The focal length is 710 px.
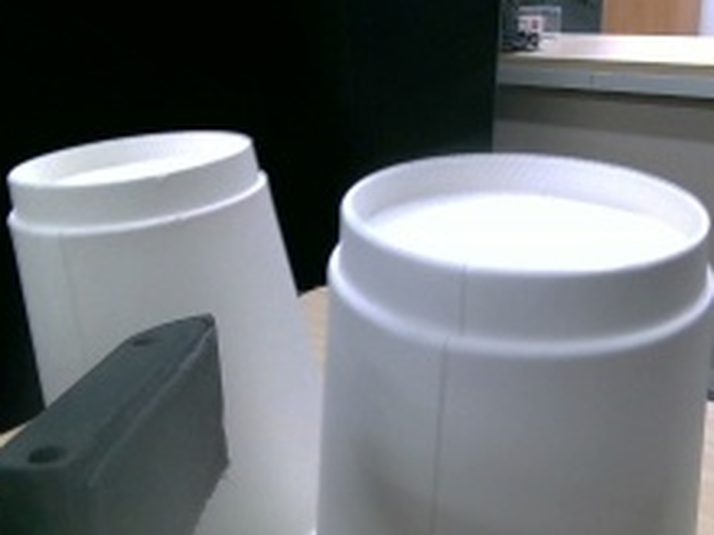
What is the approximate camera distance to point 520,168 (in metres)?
0.129

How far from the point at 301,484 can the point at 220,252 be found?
0.230 ft

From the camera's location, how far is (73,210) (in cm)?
16.7

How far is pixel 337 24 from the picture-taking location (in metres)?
1.164

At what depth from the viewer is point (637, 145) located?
1.550 m

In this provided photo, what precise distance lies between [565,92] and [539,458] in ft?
5.504

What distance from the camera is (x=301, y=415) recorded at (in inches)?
7.94

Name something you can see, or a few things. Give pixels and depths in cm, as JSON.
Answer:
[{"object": "top cup", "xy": [513, 442], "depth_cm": 9.8}]

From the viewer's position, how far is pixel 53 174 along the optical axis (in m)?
0.186

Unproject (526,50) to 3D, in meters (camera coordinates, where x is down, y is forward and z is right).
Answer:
(-0.565, 1.845, 0.446)

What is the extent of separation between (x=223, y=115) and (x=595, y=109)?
872 mm

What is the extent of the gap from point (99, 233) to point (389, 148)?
114.2cm

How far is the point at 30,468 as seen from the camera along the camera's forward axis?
6.5cm

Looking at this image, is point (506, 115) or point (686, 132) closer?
point (686, 132)

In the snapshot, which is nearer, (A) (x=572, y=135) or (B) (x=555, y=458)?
(B) (x=555, y=458)

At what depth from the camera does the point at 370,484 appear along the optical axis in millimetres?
114

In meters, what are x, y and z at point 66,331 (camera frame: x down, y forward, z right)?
(0.015, 0.176, -0.068)

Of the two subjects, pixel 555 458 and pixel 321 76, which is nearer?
pixel 555 458
